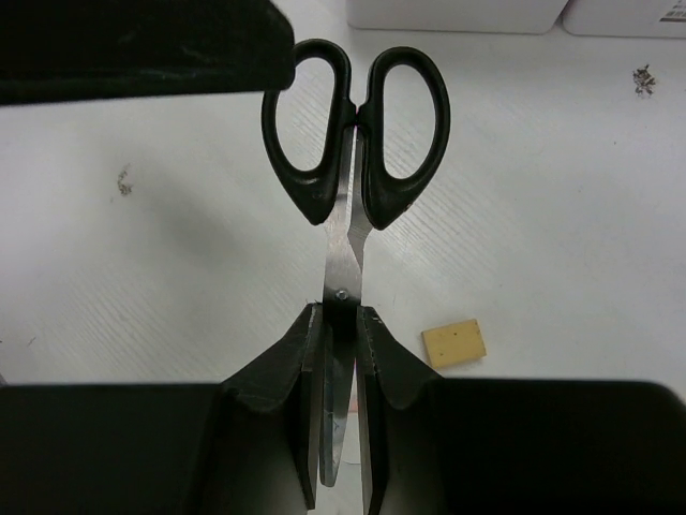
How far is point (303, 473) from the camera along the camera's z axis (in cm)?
7.9

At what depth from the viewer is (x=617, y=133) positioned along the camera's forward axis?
0.885ft

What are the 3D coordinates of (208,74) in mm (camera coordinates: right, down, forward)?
(-24, -33, 76)

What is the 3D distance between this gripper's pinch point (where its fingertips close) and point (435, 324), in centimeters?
12.3

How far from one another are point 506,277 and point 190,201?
0.209 m

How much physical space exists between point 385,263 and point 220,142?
0.140m

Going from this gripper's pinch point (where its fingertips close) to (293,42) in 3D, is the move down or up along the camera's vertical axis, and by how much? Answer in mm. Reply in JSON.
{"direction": "up", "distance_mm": 62}

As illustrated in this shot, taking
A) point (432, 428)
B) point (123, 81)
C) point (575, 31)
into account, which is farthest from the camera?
point (575, 31)

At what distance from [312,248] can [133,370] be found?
0.446 feet

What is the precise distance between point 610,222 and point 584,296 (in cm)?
5.0

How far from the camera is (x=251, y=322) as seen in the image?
263 millimetres

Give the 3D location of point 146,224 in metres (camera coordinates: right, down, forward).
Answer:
(-0.129, -0.021, 0.281)

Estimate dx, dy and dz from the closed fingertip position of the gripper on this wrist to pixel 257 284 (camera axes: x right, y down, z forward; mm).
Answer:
(-52, -2, 119)

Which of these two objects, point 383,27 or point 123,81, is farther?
point 383,27

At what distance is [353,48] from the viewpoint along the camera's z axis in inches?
11.64

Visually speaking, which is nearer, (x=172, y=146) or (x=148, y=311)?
(x=148, y=311)

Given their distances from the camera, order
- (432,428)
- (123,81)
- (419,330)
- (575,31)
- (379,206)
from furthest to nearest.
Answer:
(575,31) > (419,330) > (379,206) > (123,81) > (432,428)

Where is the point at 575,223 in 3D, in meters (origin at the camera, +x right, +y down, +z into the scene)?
(0.147, -0.020, 0.261)

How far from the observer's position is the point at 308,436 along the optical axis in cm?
8.7

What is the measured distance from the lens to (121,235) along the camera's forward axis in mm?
281

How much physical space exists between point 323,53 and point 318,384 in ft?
0.345

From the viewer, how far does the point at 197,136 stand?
0.955 feet

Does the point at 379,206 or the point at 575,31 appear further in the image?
the point at 575,31

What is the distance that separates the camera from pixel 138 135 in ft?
0.967

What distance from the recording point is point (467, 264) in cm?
26.1

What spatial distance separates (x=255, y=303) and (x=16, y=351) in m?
0.161

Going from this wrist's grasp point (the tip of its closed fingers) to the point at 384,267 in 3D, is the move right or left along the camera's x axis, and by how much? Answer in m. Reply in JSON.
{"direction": "right", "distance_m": 0.028}
